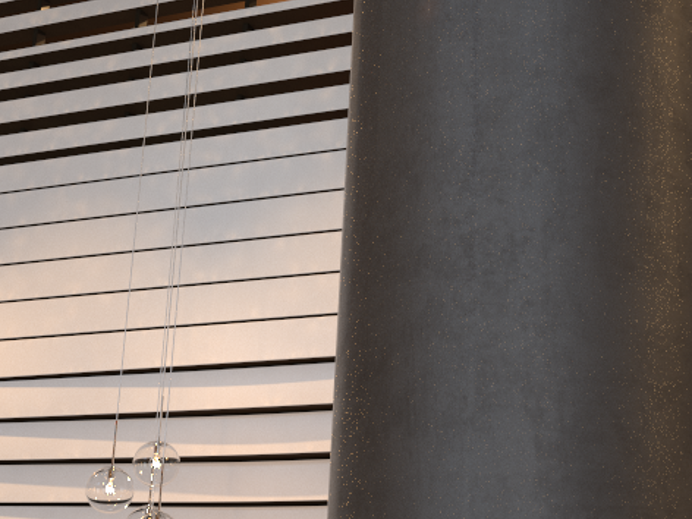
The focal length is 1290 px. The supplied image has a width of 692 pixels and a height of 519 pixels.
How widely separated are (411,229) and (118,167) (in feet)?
16.1

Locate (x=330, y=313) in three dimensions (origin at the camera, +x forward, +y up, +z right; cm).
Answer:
(522, -22, -6)

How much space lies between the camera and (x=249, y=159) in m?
5.62

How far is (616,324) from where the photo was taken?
3.44ft

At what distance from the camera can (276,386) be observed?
5.28 meters

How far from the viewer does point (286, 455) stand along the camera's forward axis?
5.32 metres

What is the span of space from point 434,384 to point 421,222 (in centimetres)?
15

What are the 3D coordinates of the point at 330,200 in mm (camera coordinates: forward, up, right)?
(5385, 243, -62)

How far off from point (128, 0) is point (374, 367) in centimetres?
544

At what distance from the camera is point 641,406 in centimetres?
103

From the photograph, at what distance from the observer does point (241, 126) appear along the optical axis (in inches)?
226

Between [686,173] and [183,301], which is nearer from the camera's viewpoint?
[686,173]

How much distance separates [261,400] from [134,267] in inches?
35.0

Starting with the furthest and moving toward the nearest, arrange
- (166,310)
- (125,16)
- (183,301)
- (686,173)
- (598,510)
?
(125,16) > (183,301) > (166,310) > (686,173) > (598,510)

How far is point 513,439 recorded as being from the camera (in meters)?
1.02

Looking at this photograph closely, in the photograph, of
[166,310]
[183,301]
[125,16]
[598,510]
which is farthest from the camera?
[125,16]

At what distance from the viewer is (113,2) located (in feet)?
20.7

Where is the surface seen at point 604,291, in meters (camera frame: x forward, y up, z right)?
(1.06, -0.03, 0.21)

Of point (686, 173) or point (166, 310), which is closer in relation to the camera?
point (686, 173)

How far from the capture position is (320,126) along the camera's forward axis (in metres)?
5.52

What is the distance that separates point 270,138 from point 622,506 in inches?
185

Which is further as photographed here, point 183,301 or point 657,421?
point 183,301

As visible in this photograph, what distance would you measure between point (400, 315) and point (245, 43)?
4852mm
